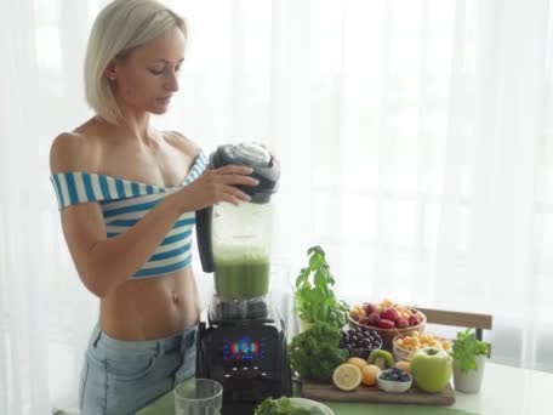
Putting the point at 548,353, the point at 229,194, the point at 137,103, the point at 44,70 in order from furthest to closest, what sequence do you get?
the point at 44,70 > the point at 548,353 > the point at 137,103 > the point at 229,194

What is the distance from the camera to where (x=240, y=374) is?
4.29 feet

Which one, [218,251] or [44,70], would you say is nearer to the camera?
[218,251]

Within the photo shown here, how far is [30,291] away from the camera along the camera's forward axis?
2.88 m

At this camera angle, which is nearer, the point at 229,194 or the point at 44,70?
the point at 229,194

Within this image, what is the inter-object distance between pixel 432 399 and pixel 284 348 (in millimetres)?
341

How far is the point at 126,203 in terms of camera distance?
56.0 inches

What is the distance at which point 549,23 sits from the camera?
2016 mm

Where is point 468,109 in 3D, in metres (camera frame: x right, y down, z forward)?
(0.62, -0.32, 2.16)

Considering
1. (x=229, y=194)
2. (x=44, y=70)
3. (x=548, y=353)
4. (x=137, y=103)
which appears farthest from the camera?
(x=44, y=70)

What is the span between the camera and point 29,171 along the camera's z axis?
2.79m

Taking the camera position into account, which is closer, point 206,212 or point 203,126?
point 206,212

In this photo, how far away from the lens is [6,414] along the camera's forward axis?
299cm

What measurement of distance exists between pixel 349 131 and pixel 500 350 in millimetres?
914

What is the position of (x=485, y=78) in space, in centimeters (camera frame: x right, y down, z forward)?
(67, -41, 212)

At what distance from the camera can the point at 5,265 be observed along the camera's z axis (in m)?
2.89

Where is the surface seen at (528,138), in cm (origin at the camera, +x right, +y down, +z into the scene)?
(81, -22, 212)

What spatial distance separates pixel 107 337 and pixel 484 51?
1431 millimetres

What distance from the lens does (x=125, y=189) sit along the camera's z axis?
1412mm

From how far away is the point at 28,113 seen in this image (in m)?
2.73

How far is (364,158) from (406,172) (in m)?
0.16

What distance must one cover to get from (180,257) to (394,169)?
1.01 metres

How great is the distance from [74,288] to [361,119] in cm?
140
